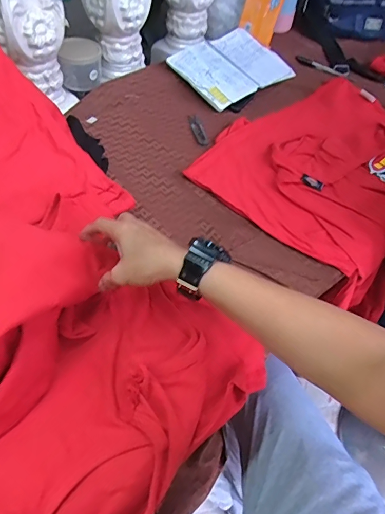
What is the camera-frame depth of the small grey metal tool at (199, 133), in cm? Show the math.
Edge pixels: (192, 115), (204, 146)
Real size across the line of sight ~ 6.7 cm
Size in pixels = sqrt((204 - 192)**2 + (146 - 115)**2) = 33 px
Focal length ~ 400 px
Distance from the camera = focal length * real size / size in pixels = 400 * 6.7 / 33 = 81.2 cm
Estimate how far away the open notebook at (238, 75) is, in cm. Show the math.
Edge pixels: (166, 60), (295, 75)
Real size across the line of sight ~ 29.8 cm
Size in pixels = sqrt((295 - 166)**2 + (75 - 60)**2) = 130 px
Distance from the camera = focal length * real size / size in pixels = 400 * 29.8 / 130 = 91.7 cm
